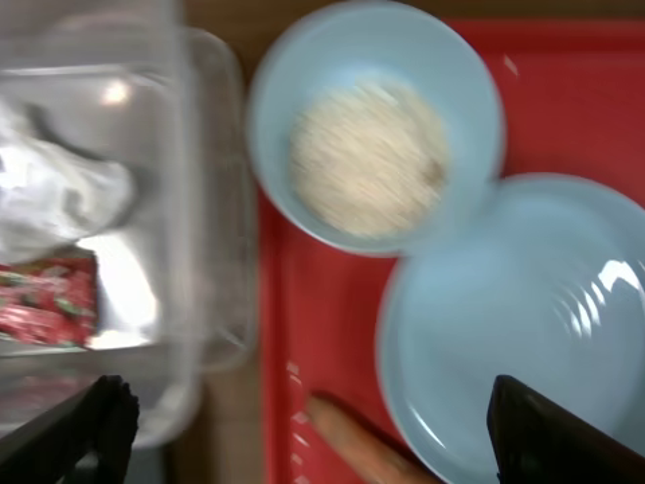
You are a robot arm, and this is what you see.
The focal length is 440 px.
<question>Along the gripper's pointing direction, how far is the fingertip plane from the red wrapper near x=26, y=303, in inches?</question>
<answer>Roughly 4.9 inches.</answer>
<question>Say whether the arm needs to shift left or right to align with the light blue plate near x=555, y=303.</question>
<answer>Pretty sure it's right.</answer>
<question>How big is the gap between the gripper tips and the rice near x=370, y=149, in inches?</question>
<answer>Around 6.8 inches, I'd say.</answer>
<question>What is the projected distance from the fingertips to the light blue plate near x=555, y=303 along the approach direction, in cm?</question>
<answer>14.5 centimeters.</answer>
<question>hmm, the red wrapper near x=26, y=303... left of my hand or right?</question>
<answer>Left, judging by the image.</answer>
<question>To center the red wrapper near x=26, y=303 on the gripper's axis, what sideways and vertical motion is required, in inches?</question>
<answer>To line the gripper up with the red wrapper near x=26, y=303 in its own frame, it should move 6.1 inches left and 2.3 inches down.</answer>
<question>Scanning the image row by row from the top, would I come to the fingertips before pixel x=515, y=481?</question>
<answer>Yes.</answer>
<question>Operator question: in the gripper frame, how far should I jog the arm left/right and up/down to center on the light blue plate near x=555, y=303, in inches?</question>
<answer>It's 5.7 inches right and 2.9 inches down in the gripper's frame.</answer>
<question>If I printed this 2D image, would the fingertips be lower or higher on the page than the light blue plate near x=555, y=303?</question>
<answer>The fingertips are lower in the 2D image.</answer>
